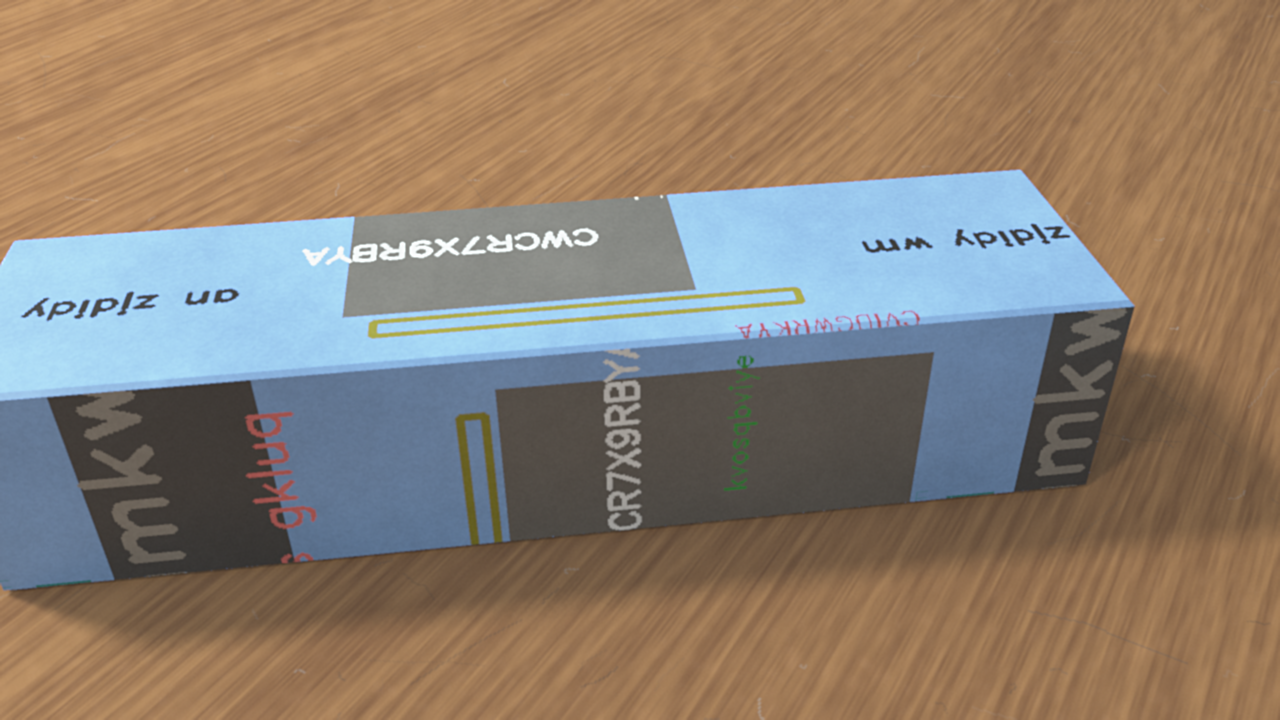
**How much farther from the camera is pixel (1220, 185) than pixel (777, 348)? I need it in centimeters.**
approx. 11.7 cm

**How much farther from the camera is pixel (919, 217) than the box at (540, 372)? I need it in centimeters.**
approx. 2.9 cm

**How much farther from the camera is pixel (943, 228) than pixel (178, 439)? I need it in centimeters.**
approx. 2.8 cm

